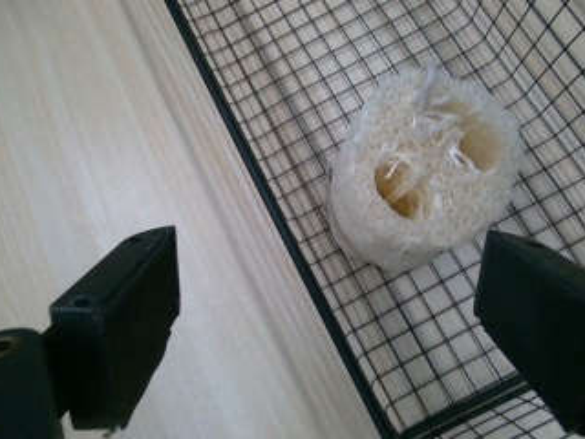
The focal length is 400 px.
> Find the depth of the surface at 205,310. Give it in centimetres. Just the number.
21.4
> How far into the scene is the surface at 580,403, counting from the camera (centimetres)? Just the number.
6.4
> Compared with the surface at 425,214, is the surface at 41,176 farther from the camera? Reply YES or NO.
YES
> The surface at 276,21 or the surface at 448,330, which one's closer?
surface at 448,330
> Checking: how far is the surface at 161,417 from my camera right now (centimetres)? Just the number.
20.6
> Judging from the image, how far is the surface at 580,403 from the surface at 448,330 (centimetres)? Just the number.
14.2
